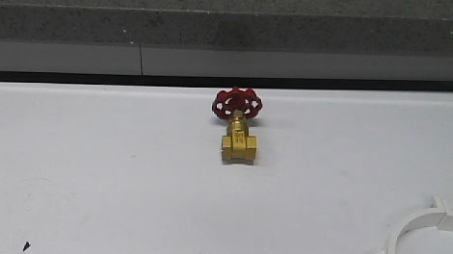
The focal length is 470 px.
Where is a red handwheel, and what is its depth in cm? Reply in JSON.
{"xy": [235, 99], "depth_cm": 48.8}
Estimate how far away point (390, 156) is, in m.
0.486
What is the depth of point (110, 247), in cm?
40.8
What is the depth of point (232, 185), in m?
0.457
